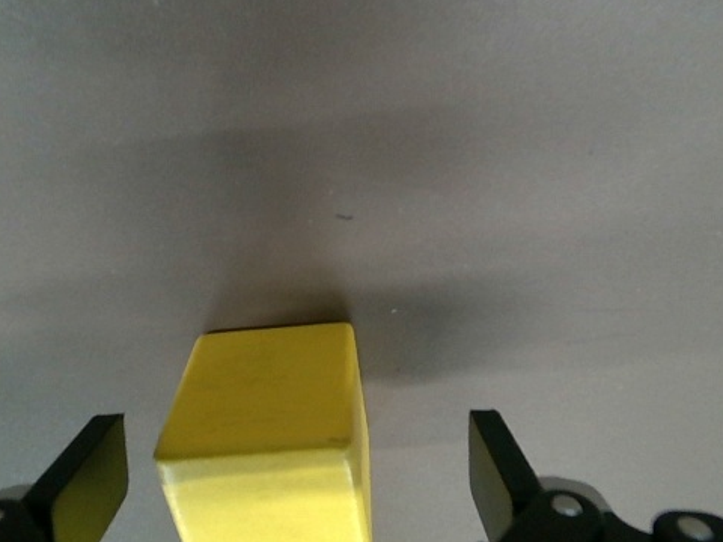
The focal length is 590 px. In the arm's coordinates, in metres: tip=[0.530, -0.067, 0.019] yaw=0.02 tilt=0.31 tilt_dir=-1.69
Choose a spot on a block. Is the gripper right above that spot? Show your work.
Block: pixel (271, 441)
Where the gripper would land: (298, 422)
Error right in the picture: about -0.005 m
Error up in the picture: about 0.010 m (measured parallel to the ground, though from here the point appears below the landing spot)
Picture right, in the arm's axes = (cos(yaw), sin(yaw)) = (cos(0.02), sin(0.02)) = (1.000, 0.020)
Picture up, in the arm's axes = (-sin(yaw), cos(yaw)) = (-0.020, 1.000)
Move = error right * picture right + error up * picture up = -0.005 * (1.000, 0.020) + 0.010 * (-0.020, 1.000) = (-0.005, 0.010) m
Target = tip + move = (0.530, -0.067) + (-0.005, 0.010) = (0.525, -0.057) m
Length of the move = sqrt((-0.005)^2 + 0.010^2) = 0.011 m
Lined up (within 0.02 m)? 0.011 < 0.02, so yes
